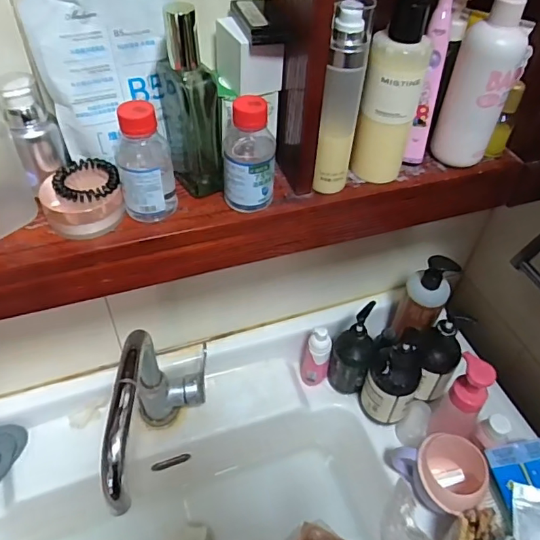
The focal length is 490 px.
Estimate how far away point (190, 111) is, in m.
0.393
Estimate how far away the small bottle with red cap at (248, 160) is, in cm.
42.4
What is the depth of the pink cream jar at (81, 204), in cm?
41.5
